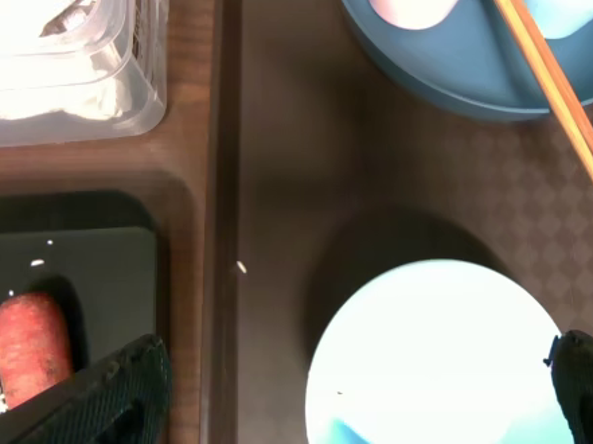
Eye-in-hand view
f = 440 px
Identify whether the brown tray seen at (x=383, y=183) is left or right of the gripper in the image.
Right.
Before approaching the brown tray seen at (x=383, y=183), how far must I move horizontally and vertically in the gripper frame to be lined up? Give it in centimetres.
1.5 centimeters to the right, 3.0 centimeters down.
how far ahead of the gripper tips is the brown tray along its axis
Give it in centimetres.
16.3 centimeters.
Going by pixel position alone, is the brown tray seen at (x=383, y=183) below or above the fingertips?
Above.
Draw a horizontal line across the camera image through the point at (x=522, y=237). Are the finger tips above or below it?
Below.
